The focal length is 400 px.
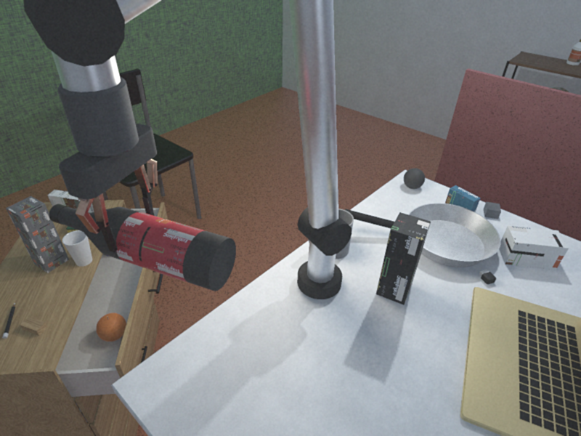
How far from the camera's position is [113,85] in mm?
452

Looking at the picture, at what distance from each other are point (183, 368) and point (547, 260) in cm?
89.2

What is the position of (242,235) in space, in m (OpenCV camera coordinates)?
(-0.290, 0.104, 2.444)

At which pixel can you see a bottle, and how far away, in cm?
[160, 245], 54.3 cm

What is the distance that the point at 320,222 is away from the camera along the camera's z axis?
80.2 cm

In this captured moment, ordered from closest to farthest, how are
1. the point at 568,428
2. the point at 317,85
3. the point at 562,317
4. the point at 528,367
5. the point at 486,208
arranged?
the point at 317,85 < the point at 568,428 < the point at 528,367 < the point at 562,317 < the point at 486,208

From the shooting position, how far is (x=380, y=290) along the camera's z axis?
36.20 inches

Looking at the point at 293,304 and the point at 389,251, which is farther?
the point at 293,304

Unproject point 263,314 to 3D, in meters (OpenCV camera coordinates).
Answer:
(-0.058, 0.211, 0.882)

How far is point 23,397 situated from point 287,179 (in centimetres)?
218.0

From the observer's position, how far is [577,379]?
2.492ft

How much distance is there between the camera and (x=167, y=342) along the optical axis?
1833mm

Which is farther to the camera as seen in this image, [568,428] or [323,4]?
[568,428]

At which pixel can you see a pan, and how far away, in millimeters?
[449,234], 1108 millimeters

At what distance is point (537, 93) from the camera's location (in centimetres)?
132.3

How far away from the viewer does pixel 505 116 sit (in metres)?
1.422

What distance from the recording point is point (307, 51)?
576 millimetres

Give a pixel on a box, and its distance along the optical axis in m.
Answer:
(532, 247), 0.979 m

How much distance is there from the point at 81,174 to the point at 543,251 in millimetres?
1014

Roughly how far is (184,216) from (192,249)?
211.7 centimetres

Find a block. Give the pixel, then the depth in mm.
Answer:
[492,210], 1162 mm
